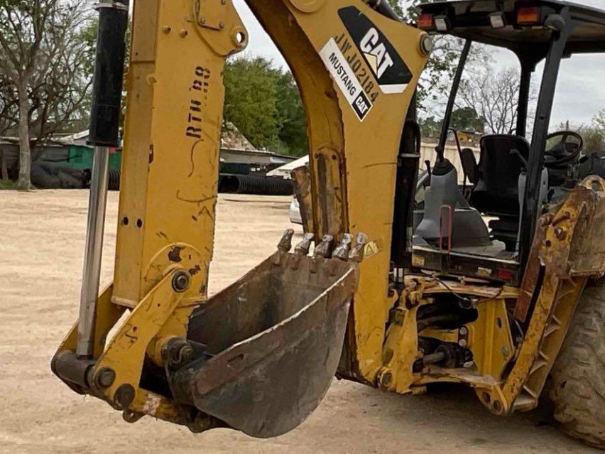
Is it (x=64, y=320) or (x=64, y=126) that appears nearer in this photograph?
(x=64, y=320)

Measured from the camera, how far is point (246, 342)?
327 centimetres

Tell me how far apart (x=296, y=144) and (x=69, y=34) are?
27118mm

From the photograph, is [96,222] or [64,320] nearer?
[96,222]

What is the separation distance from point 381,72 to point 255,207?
24.2m

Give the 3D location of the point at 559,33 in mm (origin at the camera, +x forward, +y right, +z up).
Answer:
(4615, 1376, 1043)

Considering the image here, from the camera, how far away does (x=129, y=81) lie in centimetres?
347

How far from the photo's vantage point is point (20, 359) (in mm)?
6694

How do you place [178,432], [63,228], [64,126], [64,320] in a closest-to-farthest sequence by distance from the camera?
[178,432] → [64,320] → [63,228] → [64,126]

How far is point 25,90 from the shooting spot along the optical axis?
30383mm

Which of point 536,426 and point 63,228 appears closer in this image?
point 536,426

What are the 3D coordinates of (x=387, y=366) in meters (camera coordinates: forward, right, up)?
(4.25, 0.41, -0.66)

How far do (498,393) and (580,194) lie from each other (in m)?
1.09

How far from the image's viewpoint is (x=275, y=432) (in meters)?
3.41

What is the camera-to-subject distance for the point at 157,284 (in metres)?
3.37

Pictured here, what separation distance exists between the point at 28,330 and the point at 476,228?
4.27 meters

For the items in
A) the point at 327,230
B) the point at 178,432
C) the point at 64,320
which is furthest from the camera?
the point at 64,320

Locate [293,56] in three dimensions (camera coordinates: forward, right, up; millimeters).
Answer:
(3947, -34, 754)

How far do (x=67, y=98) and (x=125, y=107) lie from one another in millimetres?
32452

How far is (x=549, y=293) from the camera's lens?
172 inches

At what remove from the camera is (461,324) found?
187 inches

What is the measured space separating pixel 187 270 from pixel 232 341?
2.33 ft

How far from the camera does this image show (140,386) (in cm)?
347
